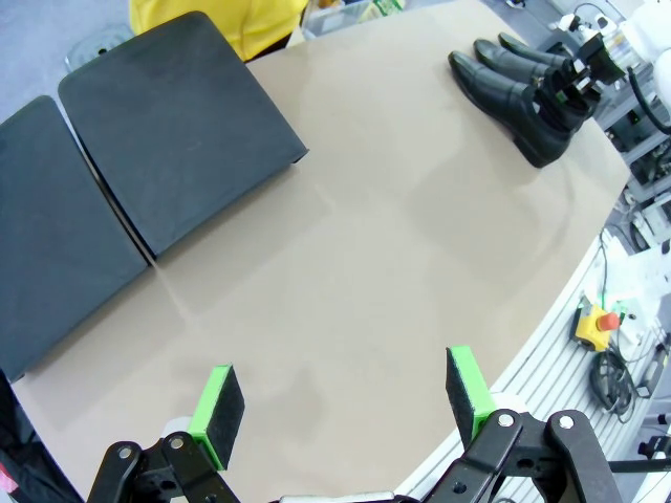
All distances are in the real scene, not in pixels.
- straight-line distance the point at (109,478) to the point at (489,186): 61.1 centimeters
- sensor-to-point at (488,322) distance: 50.3 centimeters
- the point at (340,114) depth value: 54.3 centimeters
